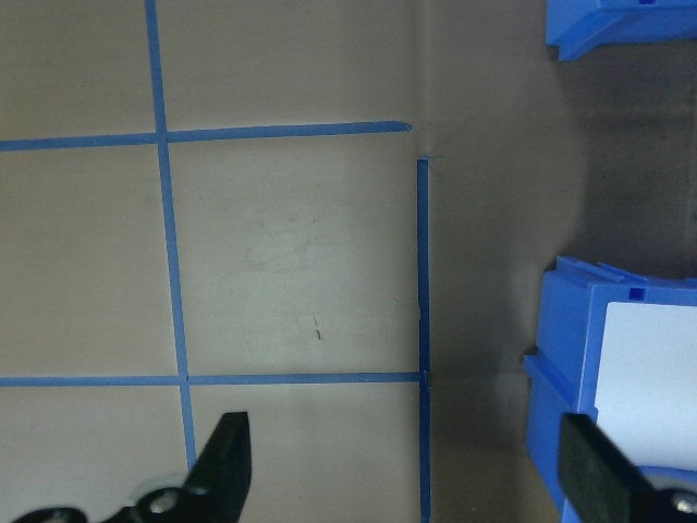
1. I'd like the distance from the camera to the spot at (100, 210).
Approx. 0.482m
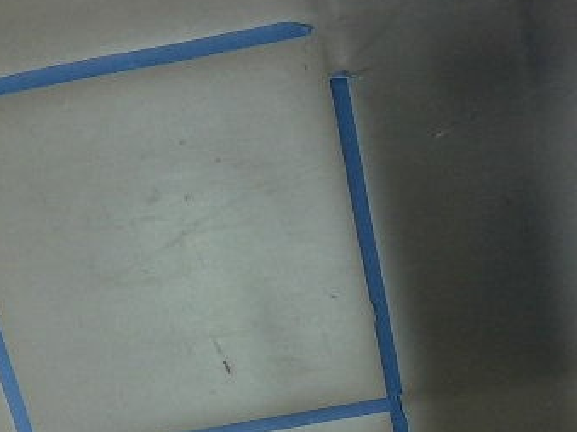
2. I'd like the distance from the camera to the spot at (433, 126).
Approx. 0.453m
